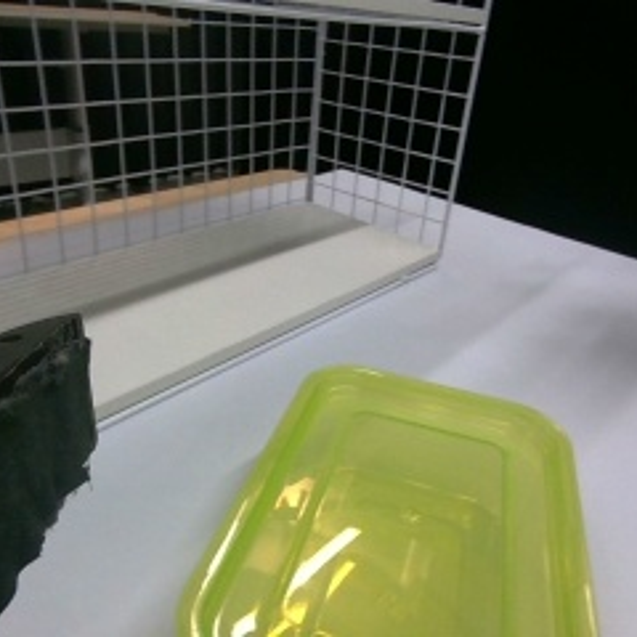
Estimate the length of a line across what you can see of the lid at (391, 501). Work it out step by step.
True size ≈ 14.9 cm
Endpoints: (237, 501), (579, 501)
Size in pixels = 579 − 237 = 342 px
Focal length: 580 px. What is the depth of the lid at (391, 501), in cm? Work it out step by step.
Depth = focal length × true size ÷ size in pixels = 580 × 14.9 ÷ 342 = 25.3 cm
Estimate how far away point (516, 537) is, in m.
0.244
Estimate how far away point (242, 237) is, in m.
0.482
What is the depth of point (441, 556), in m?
0.233
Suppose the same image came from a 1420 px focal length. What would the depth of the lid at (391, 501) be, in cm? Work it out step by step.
Depth = focal length × true size ÷ size in pixels = 1420 × 14.9 ÷ 342 = 61.9 cm
